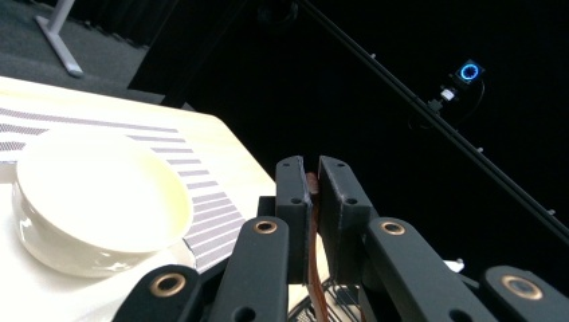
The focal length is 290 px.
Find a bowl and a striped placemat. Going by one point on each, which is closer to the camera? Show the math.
Bowl: at (95, 242), depth ≈ 16.9 cm
Striped placemat: at (210, 238), depth ≈ 34.4 cm
Compare the depths: 16.9 < 34.4
Closer to the camera: bowl
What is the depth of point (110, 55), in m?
1.926
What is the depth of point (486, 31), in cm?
107.2
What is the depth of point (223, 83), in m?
1.623
